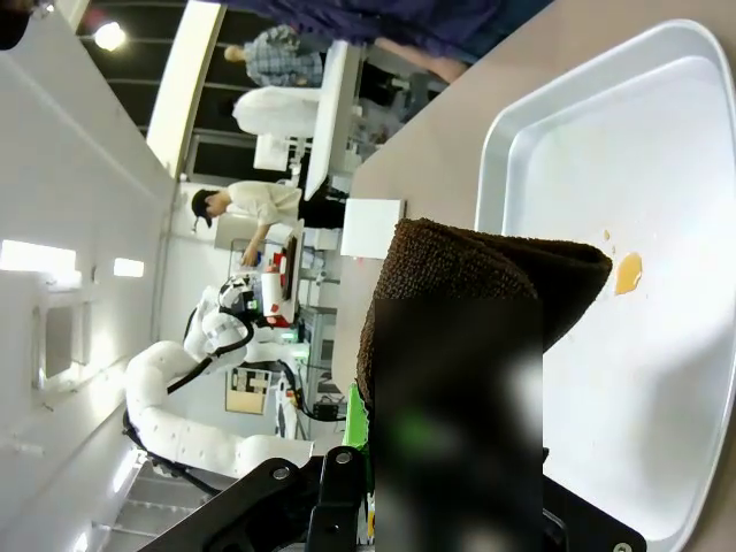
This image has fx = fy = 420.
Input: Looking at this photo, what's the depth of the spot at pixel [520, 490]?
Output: Roughly 8.4 centimeters
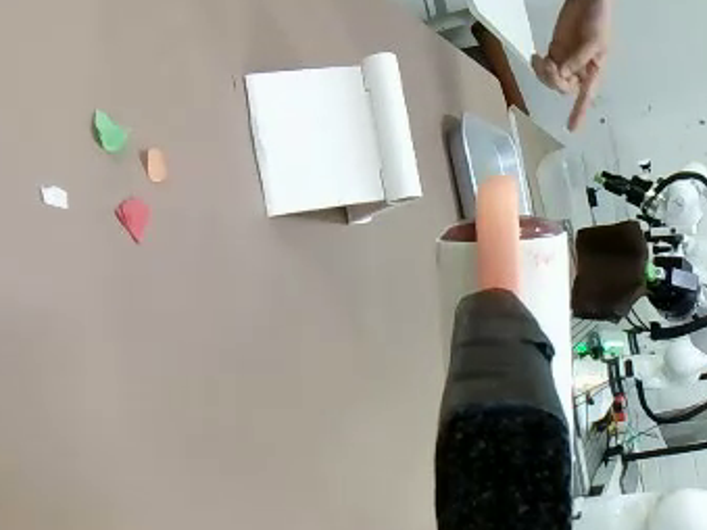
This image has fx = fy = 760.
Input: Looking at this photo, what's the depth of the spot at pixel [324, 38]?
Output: Roughly 65.8 centimeters
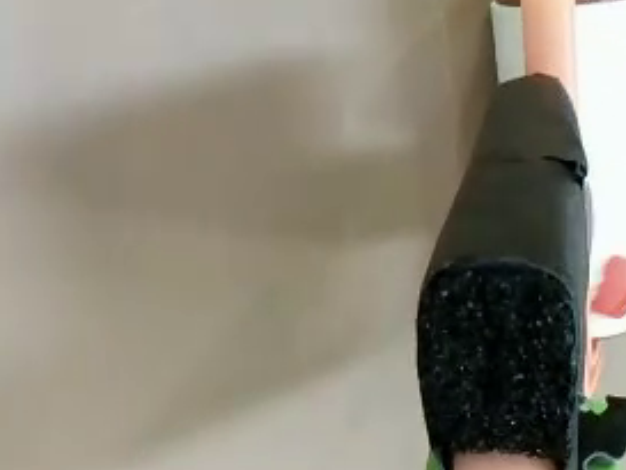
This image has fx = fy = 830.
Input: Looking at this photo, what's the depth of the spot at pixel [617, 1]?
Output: Roughly 18.9 centimeters
